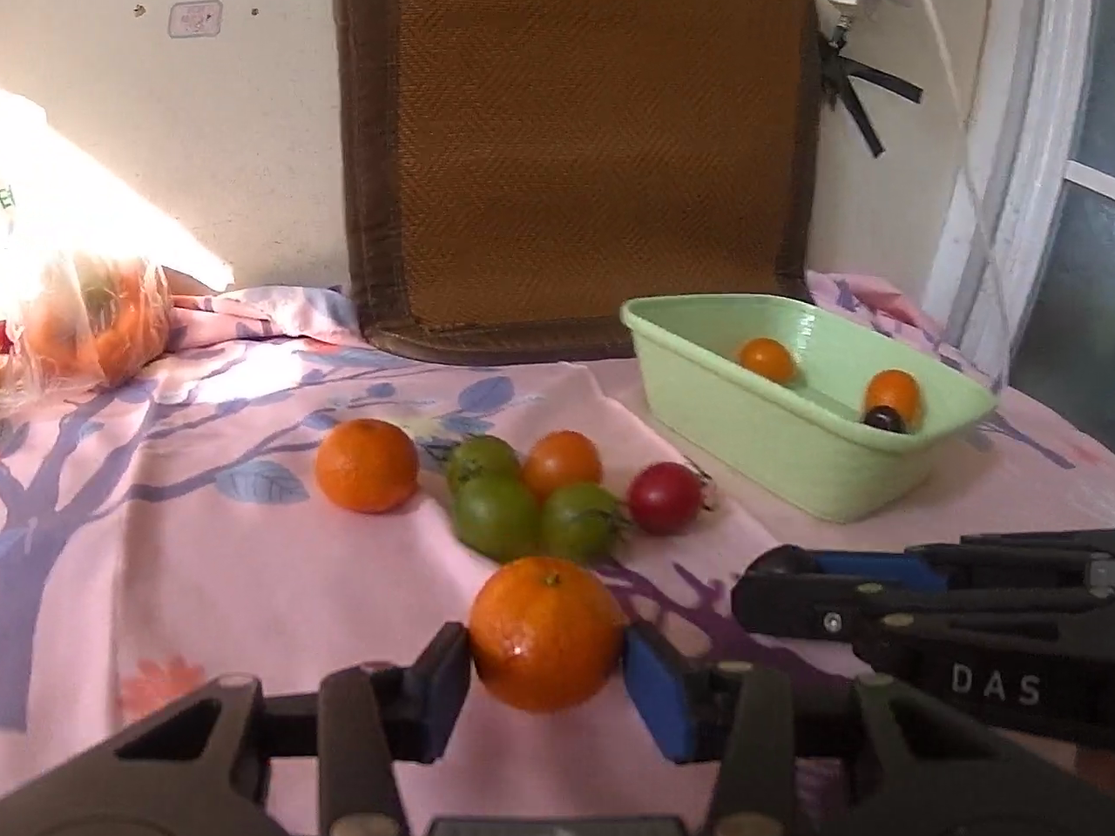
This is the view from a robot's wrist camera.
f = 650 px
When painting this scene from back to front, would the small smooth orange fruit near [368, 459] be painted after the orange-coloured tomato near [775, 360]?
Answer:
yes
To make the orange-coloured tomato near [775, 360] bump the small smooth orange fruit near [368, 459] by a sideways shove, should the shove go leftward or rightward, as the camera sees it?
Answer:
leftward
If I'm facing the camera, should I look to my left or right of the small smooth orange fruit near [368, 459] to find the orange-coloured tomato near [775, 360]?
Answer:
left
